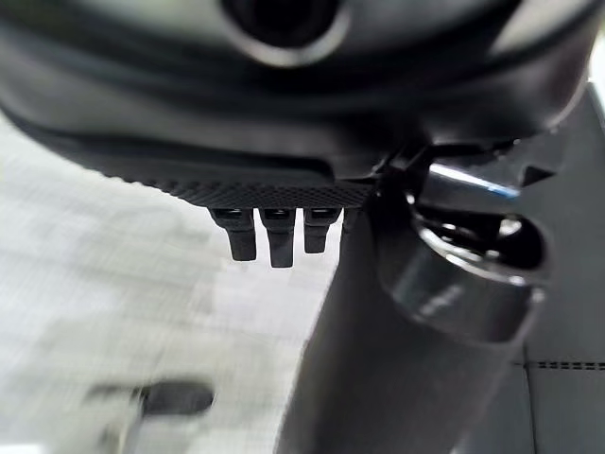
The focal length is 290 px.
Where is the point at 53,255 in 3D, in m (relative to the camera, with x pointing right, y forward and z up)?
(-0.483, 0.526, -0.031)

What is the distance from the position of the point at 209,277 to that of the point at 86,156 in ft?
1.890

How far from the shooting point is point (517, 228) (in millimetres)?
72

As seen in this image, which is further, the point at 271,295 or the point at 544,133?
the point at 271,295

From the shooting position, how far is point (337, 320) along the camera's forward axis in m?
0.087

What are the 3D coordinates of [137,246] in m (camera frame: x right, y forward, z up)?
(-0.358, 0.576, -0.015)

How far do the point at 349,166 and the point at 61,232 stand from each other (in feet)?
2.229

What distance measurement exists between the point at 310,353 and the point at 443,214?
0.068 m

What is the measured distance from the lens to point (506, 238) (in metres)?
0.071

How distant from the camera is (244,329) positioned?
598mm

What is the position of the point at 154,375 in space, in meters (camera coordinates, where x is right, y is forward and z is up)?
(-0.294, 0.523, -0.247)

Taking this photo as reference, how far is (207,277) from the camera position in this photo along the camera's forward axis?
602 millimetres

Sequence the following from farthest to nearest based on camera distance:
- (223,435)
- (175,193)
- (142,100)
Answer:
1. (223,435)
2. (175,193)
3. (142,100)

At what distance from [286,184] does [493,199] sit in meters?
0.052

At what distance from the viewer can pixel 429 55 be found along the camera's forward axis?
4.4 centimetres

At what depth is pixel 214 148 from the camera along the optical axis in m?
0.062

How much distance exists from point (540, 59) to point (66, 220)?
718mm

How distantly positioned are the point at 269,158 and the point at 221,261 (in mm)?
590

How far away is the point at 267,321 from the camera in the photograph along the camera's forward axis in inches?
24.27

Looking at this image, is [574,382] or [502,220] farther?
[574,382]

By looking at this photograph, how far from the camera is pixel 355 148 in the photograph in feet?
0.200

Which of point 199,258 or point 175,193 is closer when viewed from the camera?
point 175,193

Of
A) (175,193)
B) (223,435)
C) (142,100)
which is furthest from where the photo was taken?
(223,435)
